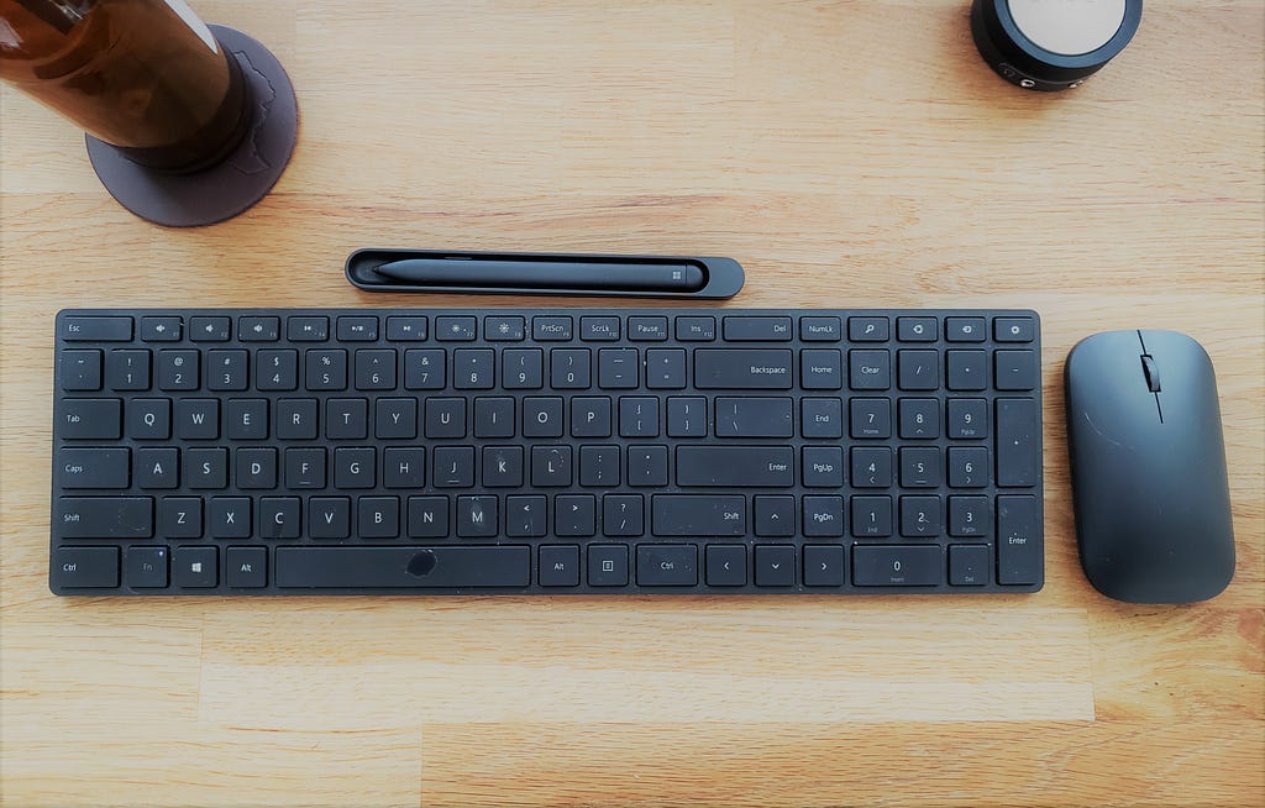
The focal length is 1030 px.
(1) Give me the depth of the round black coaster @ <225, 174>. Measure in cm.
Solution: Around 41.1cm.
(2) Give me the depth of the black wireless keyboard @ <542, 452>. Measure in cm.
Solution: Around 39.4cm.
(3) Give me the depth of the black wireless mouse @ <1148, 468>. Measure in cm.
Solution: Around 38.8cm.
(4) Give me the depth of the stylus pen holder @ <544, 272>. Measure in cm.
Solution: Around 40.7cm.
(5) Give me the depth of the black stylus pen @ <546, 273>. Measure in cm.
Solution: Around 40.7cm.
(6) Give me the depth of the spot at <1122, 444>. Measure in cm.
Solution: Around 39.0cm.
